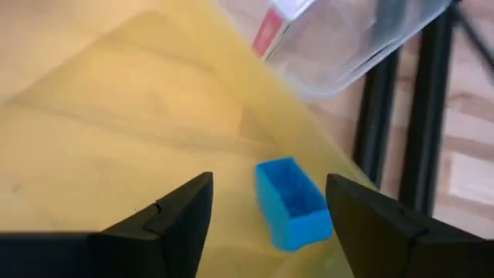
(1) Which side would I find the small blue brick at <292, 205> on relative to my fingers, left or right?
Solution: Right.
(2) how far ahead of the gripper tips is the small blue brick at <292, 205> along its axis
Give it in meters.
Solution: 0.051 m.
